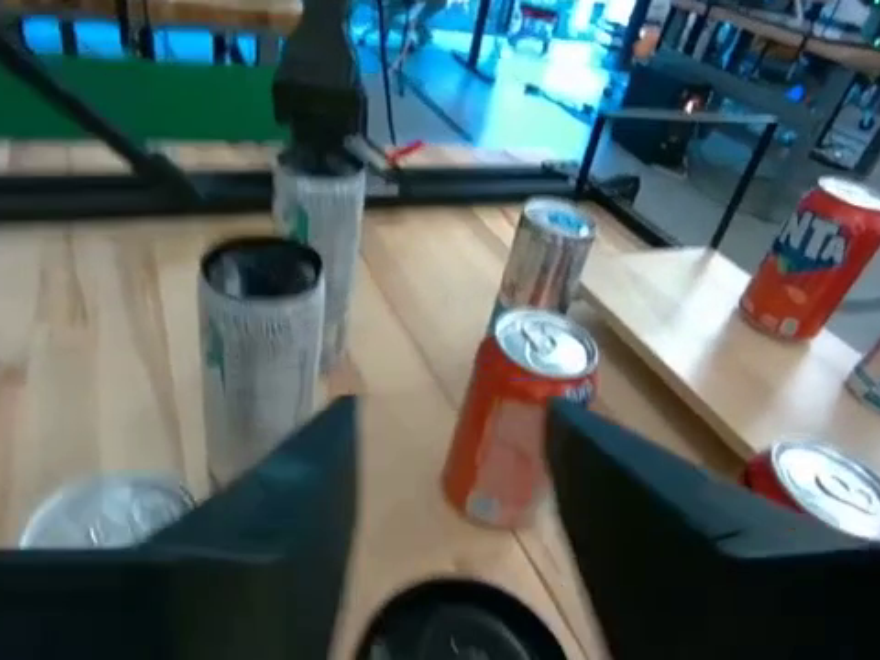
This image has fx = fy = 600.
<question>Suppose a radar at the camera lens pinged once. Would the echo off the silver can @ (554, 228) arrive before the echo off the Coke can @ (800, 473)? Answer in JSON.</question>
<answer>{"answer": "no"}</answer>
<question>Which object has less sideways clearance from the picture's left border, the silver can @ (554, 228) or the Coke can @ (800, 473)? Answer in JSON.</question>
<answer>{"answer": "the silver can"}</answer>
<question>In normalised coordinates running from -1 at the left edge to +1 at the right edge, is the Coke can @ (800, 473)'s horizontal coordinate positive or negative? Answer in JSON.</question>
<answer>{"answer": "positive"}</answer>
